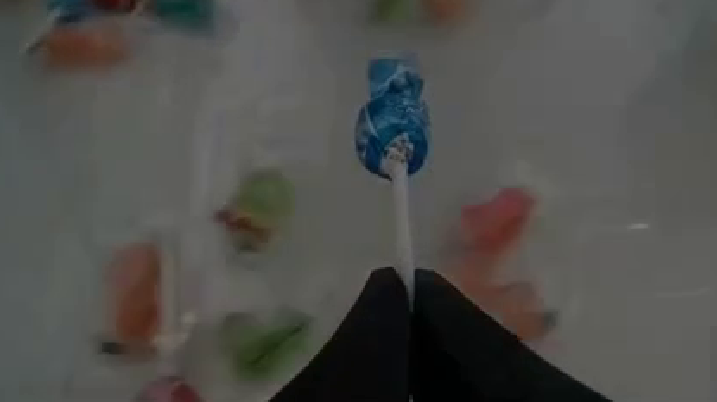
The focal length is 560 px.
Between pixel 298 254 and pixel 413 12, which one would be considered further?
pixel 413 12

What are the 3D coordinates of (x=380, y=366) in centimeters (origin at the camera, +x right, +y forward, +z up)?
(0.3, 6.7, -2.0)

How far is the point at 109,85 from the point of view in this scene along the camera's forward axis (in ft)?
1.09

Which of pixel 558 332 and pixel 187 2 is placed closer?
pixel 558 332

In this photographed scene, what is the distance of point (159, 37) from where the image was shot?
0.36 metres

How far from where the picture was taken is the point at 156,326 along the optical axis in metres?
0.24

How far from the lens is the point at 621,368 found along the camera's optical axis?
0.24 meters

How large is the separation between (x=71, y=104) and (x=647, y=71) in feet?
1.18

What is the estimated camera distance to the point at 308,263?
264 millimetres

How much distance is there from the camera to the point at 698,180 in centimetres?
31.1

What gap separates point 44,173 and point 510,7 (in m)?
0.32

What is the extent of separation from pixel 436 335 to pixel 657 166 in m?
0.29

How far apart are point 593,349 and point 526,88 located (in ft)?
0.56

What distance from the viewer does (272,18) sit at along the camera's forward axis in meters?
0.38

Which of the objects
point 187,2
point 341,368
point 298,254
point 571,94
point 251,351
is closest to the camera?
point 341,368

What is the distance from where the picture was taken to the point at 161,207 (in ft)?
0.92

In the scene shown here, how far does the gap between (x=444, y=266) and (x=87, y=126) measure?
210mm

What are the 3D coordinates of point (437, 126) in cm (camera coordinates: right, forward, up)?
(4.6, 32.6, 4.3)

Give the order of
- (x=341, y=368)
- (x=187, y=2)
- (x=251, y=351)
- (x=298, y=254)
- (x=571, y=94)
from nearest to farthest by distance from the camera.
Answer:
(x=341, y=368) < (x=251, y=351) < (x=298, y=254) < (x=571, y=94) < (x=187, y=2)

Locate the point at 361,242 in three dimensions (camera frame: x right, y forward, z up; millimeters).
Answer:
(2, 274, -20)

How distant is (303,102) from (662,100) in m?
0.22

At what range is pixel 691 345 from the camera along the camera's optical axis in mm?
249

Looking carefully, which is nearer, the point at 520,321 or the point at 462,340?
the point at 462,340
